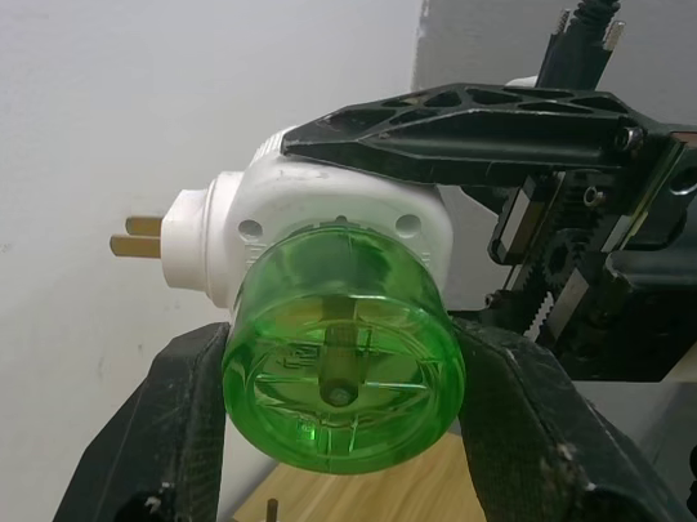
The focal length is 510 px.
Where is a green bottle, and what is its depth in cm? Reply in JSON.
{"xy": [343, 369], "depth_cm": 8.3}
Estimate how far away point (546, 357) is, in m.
0.074
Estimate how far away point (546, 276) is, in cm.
12.5
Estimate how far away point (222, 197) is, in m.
0.110
